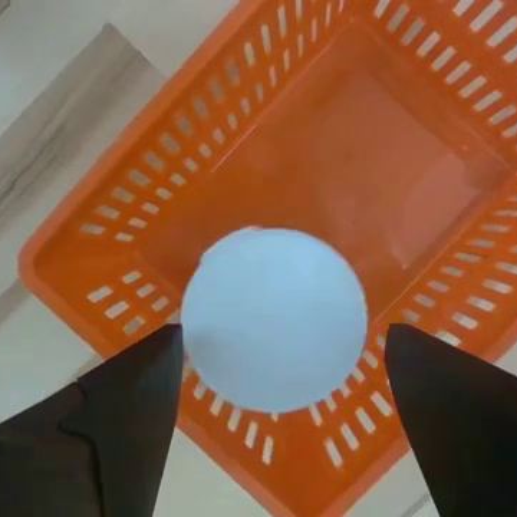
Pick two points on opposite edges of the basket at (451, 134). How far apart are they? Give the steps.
Actual size: about 11.1 cm
Opposite edges: (201, 46), (516, 338)
Apparent size = sqrt((516 - 201)^2 + (338 - 46)^2) = 430 px
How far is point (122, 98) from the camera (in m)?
0.18
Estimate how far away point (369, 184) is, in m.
0.18
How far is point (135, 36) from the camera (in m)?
0.18
